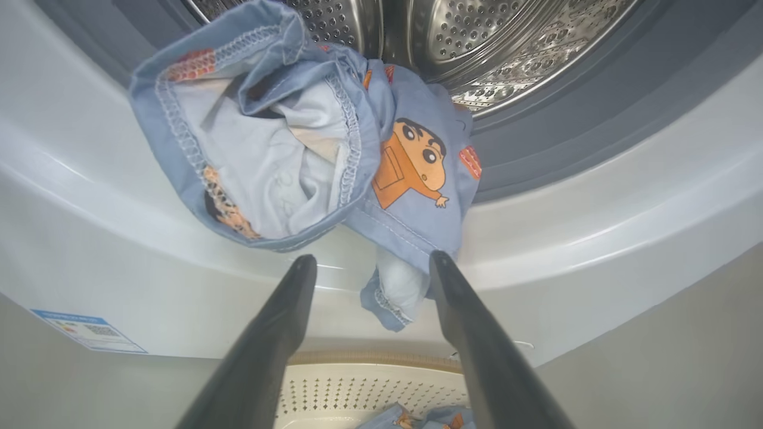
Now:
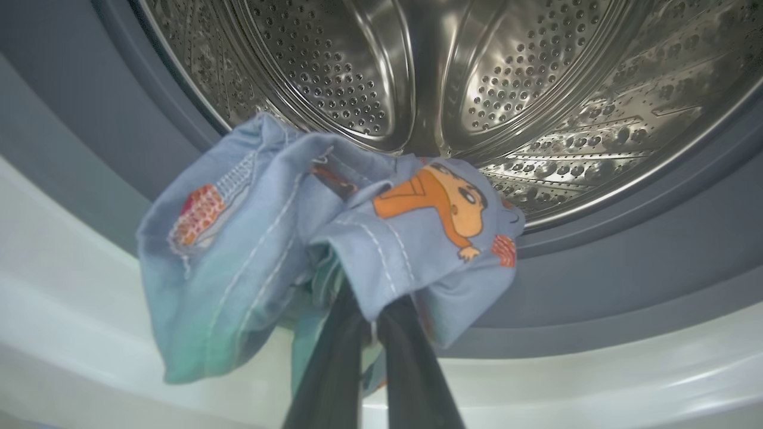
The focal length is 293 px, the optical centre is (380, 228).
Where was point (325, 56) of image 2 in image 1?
out of view
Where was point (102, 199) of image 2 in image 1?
[115, 45]
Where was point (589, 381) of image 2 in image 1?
[514, 239]
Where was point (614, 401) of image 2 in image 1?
[534, 256]
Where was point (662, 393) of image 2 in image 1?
[570, 246]
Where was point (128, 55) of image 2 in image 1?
out of view
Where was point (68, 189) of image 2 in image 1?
[89, 34]
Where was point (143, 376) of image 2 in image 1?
[148, 230]
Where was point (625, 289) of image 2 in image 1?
[532, 145]
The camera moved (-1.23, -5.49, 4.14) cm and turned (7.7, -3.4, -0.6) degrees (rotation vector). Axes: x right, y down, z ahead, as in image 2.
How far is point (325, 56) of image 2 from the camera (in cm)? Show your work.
Same point in image 1: out of view, so can't triangulate
Depth by eye ≈ 39.2 cm
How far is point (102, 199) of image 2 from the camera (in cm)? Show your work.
Same point in image 1: (115, 45)
Lens distortion: too large to triangulate
Depth by eye ≈ 9.8 cm
